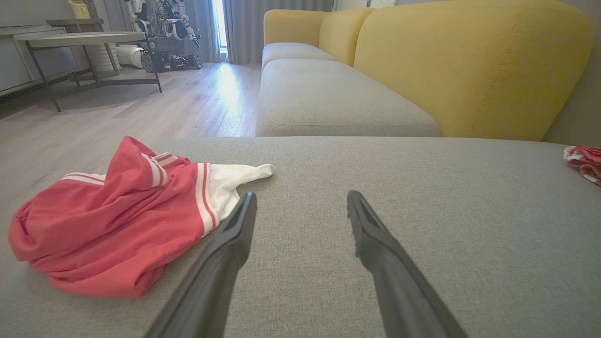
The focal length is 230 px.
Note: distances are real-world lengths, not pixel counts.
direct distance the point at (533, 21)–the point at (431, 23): 13.8 in
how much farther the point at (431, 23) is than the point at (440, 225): 21.1 in
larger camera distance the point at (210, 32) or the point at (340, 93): the point at (210, 32)
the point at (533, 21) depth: 20.3 in
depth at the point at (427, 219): 10.7 in
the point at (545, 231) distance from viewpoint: 10.4 in
